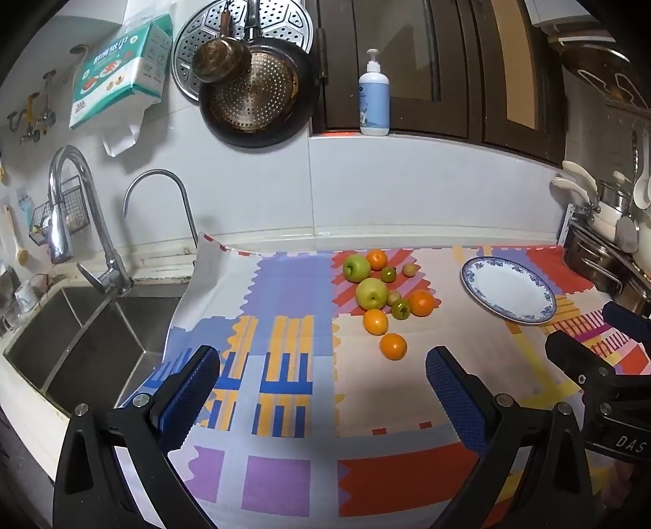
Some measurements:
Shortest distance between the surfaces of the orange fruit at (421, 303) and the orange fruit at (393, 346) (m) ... 0.075 metres
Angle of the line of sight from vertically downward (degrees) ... 60 degrees
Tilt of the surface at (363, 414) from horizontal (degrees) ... 0 degrees
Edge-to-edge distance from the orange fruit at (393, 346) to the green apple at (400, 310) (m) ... 0.057 metres
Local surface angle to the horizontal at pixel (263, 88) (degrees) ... 86 degrees
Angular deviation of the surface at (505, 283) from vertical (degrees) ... 88 degrees
